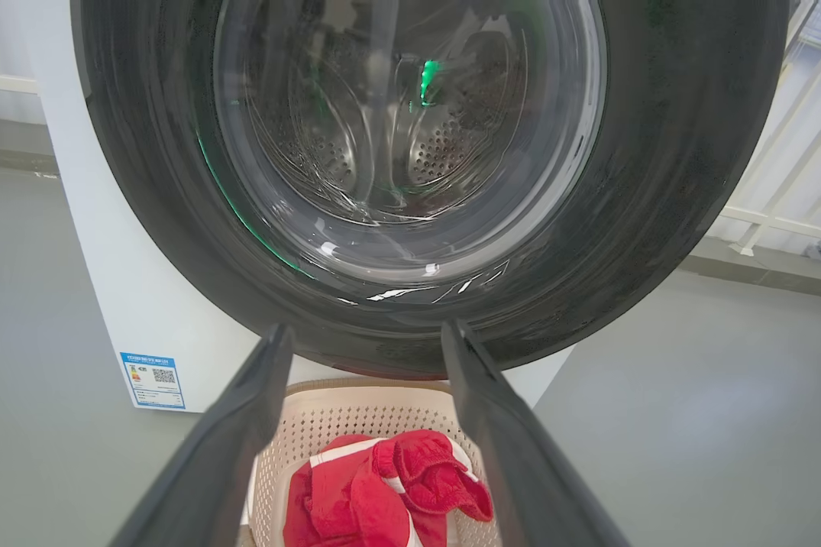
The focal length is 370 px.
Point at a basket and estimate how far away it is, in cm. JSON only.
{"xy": [334, 407], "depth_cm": 46.5}
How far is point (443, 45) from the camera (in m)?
0.301
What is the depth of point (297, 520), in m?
0.401
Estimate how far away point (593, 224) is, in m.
0.306
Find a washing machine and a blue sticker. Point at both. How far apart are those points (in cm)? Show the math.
Washing machine: pixel (364, 169), depth ≈ 36.6 cm
Blue sticker: pixel (150, 371), depth ≈ 45.1 cm
Offset across the image ≈ 34.8 cm
Depth offset = 45.1 − 36.6 = 8.5 cm
Distance = √(offset across the image² + depth offset²) = √(34.8² + 8.5²) = 35.8 cm
